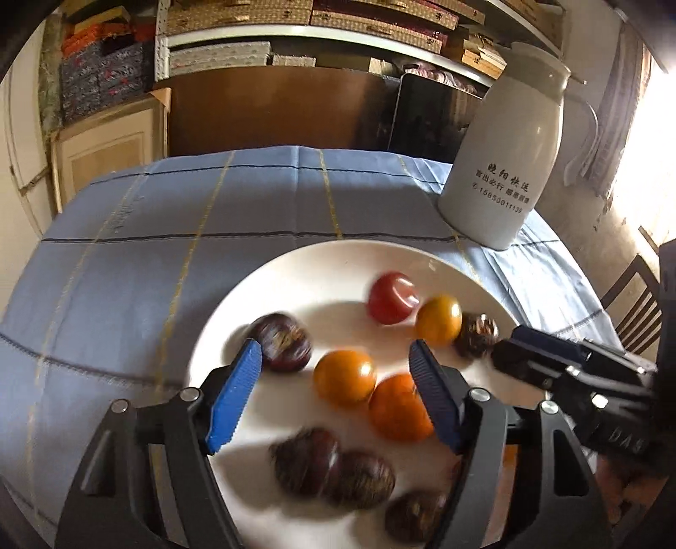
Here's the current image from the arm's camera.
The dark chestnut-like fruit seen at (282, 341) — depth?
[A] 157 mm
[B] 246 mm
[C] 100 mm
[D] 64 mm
A
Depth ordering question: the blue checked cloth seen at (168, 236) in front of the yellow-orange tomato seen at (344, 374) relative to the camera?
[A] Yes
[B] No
B
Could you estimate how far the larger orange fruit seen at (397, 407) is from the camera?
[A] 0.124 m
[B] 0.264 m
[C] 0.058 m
A
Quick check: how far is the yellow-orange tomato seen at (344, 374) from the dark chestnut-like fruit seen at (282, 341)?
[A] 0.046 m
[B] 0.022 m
A
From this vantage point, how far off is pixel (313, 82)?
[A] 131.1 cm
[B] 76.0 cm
B
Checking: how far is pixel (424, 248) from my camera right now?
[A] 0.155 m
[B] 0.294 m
B
